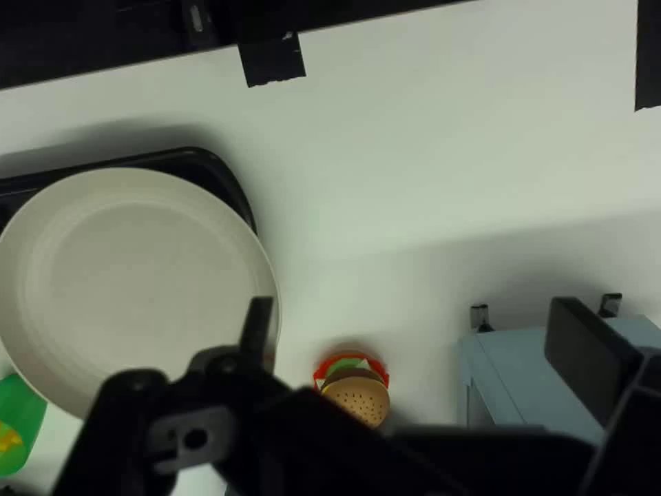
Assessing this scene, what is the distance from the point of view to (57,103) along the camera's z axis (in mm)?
412

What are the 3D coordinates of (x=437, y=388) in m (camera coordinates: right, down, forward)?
(0.117, 0.154, 0.561)

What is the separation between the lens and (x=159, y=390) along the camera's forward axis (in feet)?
0.347

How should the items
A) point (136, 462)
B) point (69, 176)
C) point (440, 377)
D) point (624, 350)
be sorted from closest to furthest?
point (136, 462)
point (624, 350)
point (69, 176)
point (440, 377)

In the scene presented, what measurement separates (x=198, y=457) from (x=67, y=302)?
0.408 meters

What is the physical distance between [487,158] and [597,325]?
34.1 cm

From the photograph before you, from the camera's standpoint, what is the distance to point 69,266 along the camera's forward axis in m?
0.449

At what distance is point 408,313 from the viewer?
520 mm

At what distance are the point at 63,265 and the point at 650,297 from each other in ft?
1.875

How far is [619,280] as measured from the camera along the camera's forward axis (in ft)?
1.694

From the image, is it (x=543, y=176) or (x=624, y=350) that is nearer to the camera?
(x=624, y=350)

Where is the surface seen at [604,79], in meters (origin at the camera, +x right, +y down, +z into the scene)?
(0.229, -0.141, 0.432)

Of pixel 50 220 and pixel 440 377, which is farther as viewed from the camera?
pixel 440 377

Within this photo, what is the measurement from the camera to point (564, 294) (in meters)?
0.519

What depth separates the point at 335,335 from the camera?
1.724ft

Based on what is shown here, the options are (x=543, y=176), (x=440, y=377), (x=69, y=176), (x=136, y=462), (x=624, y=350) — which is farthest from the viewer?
(x=440, y=377)

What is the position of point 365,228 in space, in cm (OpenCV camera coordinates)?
(3.2, -1.8, 47.6)

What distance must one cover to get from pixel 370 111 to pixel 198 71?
146 mm

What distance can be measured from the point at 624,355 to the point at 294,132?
34.9cm

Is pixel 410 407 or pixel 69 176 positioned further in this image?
pixel 410 407

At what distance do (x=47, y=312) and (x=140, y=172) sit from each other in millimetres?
177

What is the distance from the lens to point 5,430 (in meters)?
0.482

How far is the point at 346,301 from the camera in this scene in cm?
50.9
